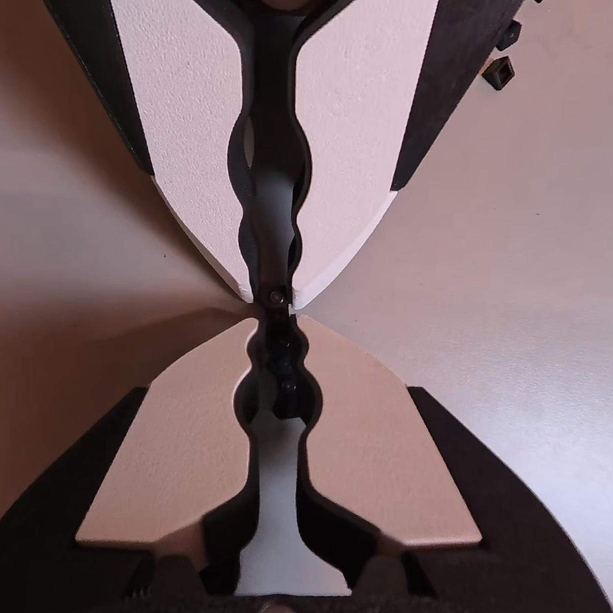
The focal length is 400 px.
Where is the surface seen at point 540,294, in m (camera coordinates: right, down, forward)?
(0.089, -0.003, 0.165)

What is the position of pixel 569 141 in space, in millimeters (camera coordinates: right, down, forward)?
(99, -61, 170)

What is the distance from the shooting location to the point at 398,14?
3.43 inches

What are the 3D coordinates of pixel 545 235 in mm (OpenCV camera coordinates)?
(91, -25, 167)

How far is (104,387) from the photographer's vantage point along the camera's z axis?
0.148 meters

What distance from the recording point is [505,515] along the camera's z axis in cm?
6.6

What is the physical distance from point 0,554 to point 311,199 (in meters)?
0.099

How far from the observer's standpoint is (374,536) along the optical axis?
0.202ft

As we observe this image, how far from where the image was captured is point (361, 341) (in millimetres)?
158

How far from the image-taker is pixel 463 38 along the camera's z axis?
89mm

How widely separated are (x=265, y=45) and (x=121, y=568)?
0.173 m

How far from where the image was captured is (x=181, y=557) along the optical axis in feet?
0.180

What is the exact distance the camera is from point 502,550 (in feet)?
0.199

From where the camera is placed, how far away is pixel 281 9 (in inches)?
4.29
